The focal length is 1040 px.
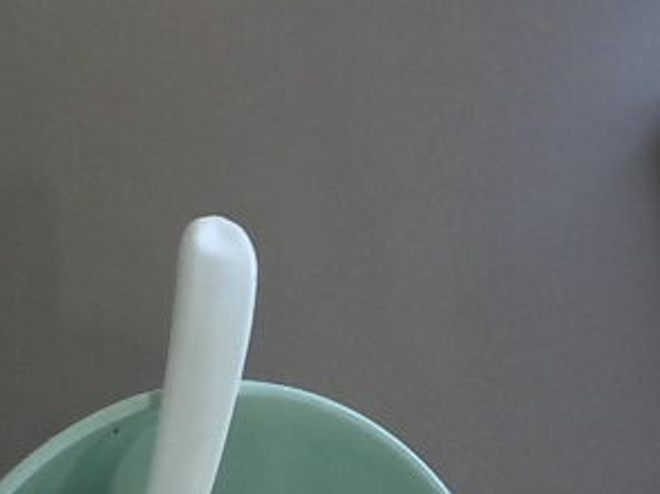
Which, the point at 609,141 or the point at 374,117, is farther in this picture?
the point at 609,141

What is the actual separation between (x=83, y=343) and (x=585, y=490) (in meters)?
0.158

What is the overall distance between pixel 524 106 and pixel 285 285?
4.23 inches

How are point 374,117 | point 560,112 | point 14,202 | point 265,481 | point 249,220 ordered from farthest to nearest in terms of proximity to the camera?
point 560,112, point 374,117, point 249,220, point 14,202, point 265,481

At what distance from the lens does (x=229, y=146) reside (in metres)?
0.298

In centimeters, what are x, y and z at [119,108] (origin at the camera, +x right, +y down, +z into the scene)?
(-5.9, -3.9, 28.7)

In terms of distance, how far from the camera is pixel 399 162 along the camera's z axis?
12.63 inches

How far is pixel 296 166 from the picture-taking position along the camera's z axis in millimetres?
306

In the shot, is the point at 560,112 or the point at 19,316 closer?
the point at 19,316

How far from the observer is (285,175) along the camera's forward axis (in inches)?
11.94

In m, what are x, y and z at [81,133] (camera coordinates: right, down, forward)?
(-0.068, -0.031, 0.281)

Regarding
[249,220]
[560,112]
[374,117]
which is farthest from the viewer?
[560,112]

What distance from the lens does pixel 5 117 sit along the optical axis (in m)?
0.273

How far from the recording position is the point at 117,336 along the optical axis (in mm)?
273

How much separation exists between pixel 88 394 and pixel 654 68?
22.9 cm

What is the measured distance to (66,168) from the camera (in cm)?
27.7

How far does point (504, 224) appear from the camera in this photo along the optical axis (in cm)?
33.1

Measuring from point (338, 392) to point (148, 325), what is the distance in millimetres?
58

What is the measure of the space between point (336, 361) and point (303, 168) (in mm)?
57

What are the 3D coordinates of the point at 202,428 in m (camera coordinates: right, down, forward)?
(-0.026, 0.037, 0.214)

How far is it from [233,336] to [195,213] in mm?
83

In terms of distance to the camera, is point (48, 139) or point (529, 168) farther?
point (529, 168)

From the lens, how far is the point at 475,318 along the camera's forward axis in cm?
31.9
